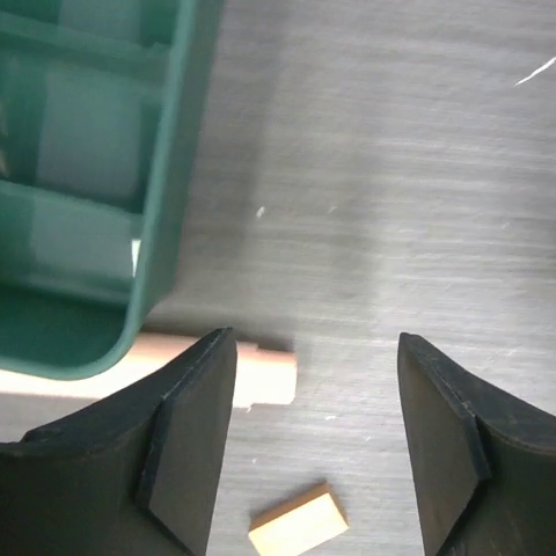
Q: Which horizontal direction does the wooden block @ (293, 527) take toward the dark green plastic tray @ (17, 104) in this image, right or left?
A: left
Q: In the image, does the wooden block @ (293, 527) appear up or down from the dark green plastic tray @ (17, 104)?
A: down
Q: Along the gripper's pointing axis, does a displacement of 70 mm bring the fingertips beyond the plane level with the dark green plastic tray @ (17, 104)?
A: No
